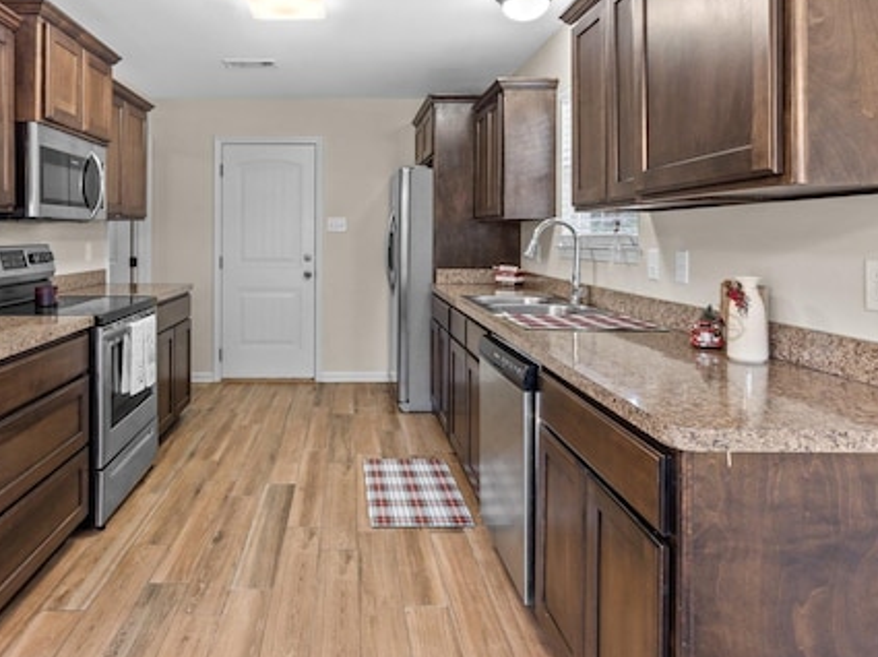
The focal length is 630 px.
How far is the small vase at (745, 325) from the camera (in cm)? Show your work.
Endpoints: (740, 276), (749, 364)
True span ≈ 24.1 cm
Apparent span = √((749 − 740)² + (364 − 276)²) = 88 px
Distance = focal length × true span ÷ apparent span = 630 × 24.1 ÷ 88 = 172.5 cm
